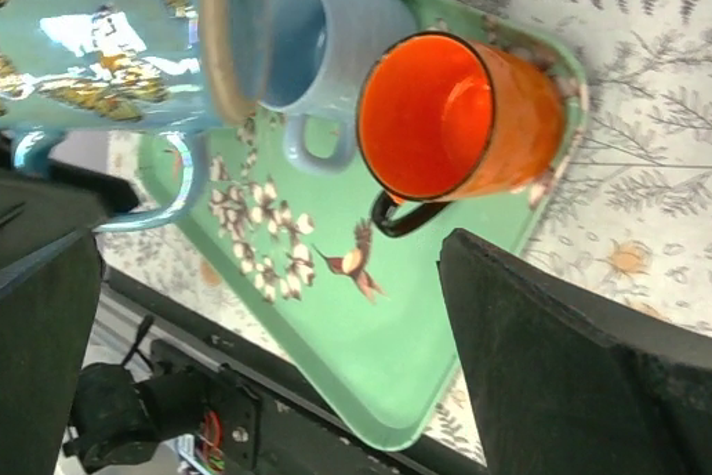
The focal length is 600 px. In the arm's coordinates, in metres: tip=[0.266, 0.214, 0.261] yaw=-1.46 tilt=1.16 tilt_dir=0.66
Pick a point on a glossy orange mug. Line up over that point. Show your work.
Glossy orange mug: pixel (458, 113)
Where the gripper would land: (648, 208)
Gap right in the picture: about -0.102 m
Gap up in the picture: about 0.058 m
Picture right, in the arm's axes = (cos(yaw), sin(yaw)) = (cos(-1.46), sin(-1.46)) = (0.111, -0.994)
Picture up, in the arm's axes = (-sin(yaw), cos(yaw)) = (0.994, 0.111)
Move = gap right * picture right + gap up * picture up = -0.102 * (0.111, -0.994) + 0.058 * (0.994, 0.111) = (0.046, 0.108) m
New position = tip + move = (0.266, 0.214) + (0.046, 0.108) = (0.312, 0.322) m
Distance to move = sqrt(0.046^2 + 0.108^2) = 0.117 m
Already lined up (within 0.02 m)? 0.117 >= 0.02, so no
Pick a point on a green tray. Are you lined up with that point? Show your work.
Green tray: pixel (370, 347)
Where the gripper would land: (648, 208)
Gap right in the picture: about -0.188 m
Gap up in the picture: about -0.110 m
Picture right, in the arm's axes = (cos(yaw), sin(yaw)) = (cos(-1.46), sin(-1.46)) = (0.111, -0.994)
Picture up, in the arm's axes = (-sin(yaw), cos(yaw)) = (0.994, 0.111)
Move = gap right * picture right + gap up * picture up = -0.188 * (0.111, -0.994) + (-0.110) * (0.994, 0.111) = (-0.130, 0.175) m
New position = tip + move = (0.266, 0.214) + (-0.130, 0.175) = (0.136, 0.389) m
Distance to move = sqrt((-0.130)^2 + 0.175^2) = 0.218 m
Lined up (within 0.02 m)? 0.218 >= 0.02, so no
